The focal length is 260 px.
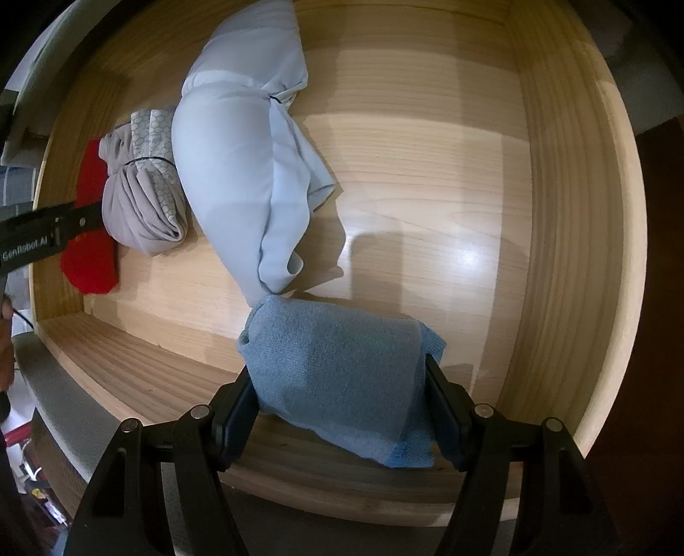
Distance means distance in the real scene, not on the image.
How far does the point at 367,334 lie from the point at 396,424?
0.04 metres

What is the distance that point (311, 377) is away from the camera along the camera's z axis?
3.52 inches

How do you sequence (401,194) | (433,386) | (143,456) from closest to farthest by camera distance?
(143,456), (433,386), (401,194)

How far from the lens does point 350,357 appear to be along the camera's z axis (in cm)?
9.2

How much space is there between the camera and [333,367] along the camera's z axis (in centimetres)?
9.0

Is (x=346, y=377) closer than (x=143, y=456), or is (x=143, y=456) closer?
(x=143, y=456)

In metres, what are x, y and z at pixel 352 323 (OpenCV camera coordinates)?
(0.005, 0.013, 0.099)

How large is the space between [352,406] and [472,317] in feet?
0.26

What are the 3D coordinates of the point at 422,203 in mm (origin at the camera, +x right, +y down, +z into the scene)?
(41, -42, 121)

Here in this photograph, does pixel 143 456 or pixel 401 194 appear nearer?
pixel 143 456

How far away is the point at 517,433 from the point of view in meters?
0.06

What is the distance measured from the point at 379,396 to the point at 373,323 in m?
0.03

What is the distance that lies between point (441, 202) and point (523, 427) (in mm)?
106

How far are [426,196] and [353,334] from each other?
0.08m

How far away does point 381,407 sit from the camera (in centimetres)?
8.9

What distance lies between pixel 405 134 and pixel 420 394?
124mm

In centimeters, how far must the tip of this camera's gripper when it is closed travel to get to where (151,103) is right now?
26.3

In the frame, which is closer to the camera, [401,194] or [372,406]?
[372,406]

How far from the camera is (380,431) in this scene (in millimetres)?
88

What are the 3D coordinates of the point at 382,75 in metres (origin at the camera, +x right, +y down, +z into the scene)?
(0.024, -0.121, 0.112)

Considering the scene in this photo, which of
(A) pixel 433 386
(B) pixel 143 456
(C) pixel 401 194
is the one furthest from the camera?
(C) pixel 401 194

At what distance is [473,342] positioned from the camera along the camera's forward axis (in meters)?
0.12

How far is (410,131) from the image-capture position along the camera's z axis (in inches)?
4.59

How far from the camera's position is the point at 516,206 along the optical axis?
11.1cm

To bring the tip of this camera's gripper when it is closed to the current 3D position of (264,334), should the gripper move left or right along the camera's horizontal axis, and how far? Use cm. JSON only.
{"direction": "left", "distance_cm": 2.9}

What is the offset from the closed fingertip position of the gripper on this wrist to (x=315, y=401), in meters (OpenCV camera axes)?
(-0.010, 0.005, -0.039)
